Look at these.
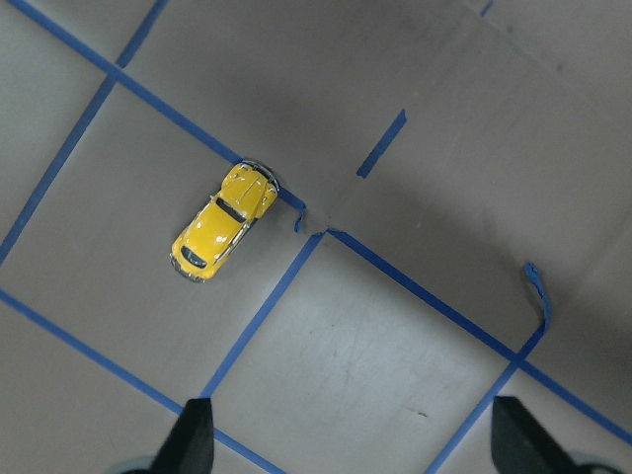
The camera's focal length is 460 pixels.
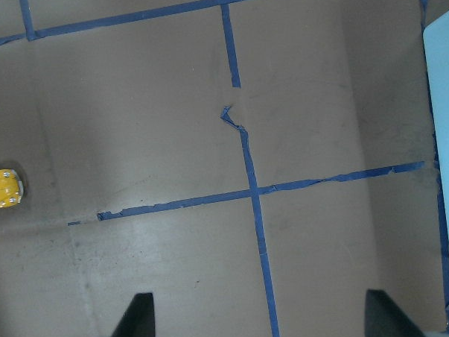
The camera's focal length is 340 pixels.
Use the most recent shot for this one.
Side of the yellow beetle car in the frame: left.
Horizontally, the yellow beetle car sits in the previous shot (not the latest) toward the left.
